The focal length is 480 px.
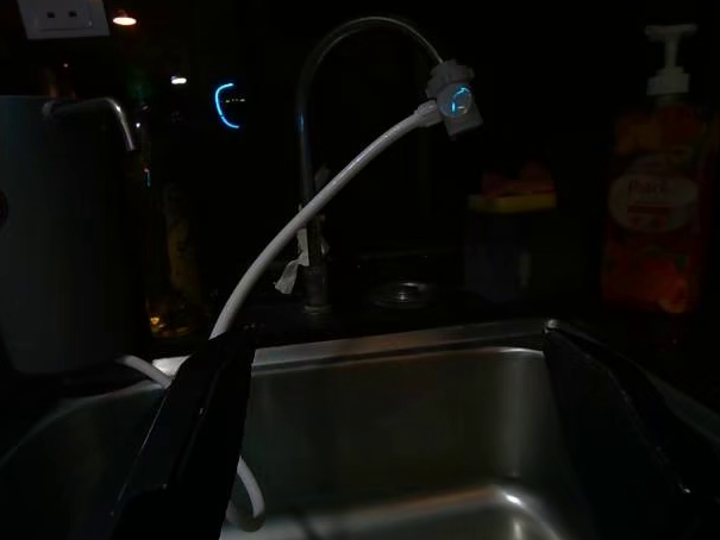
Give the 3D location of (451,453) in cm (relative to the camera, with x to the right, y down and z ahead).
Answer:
(9.4, 18.9, 49.0)

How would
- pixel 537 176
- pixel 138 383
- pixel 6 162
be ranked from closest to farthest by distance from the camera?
pixel 6 162, pixel 138 383, pixel 537 176

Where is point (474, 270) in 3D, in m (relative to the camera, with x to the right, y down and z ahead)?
(0.130, 0.000, 0.542)

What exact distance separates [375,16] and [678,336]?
1.296 ft

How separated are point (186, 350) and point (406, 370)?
0.221 m

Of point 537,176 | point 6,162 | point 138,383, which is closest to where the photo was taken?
point 6,162

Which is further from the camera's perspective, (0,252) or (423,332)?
(423,332)

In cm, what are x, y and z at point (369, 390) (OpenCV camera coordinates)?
(0.9, 11.8, 46.7)

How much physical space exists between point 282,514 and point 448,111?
0.410 metres

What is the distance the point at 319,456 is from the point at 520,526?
0.207m

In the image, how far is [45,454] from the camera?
0.384m

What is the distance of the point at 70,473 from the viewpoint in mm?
397

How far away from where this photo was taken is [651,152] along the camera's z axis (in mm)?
450

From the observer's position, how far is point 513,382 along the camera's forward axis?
1.548ft

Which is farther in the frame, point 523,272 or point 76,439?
point 523,272

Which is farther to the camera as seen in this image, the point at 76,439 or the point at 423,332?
the point at 423,332

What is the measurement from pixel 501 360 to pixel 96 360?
0.382 m

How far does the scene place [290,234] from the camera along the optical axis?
0.396 m

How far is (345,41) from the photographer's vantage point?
44.0cm

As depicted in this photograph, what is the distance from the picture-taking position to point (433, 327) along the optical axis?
498mm

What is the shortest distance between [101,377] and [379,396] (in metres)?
0.265

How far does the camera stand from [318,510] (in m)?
0.477

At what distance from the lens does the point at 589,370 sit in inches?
3.45
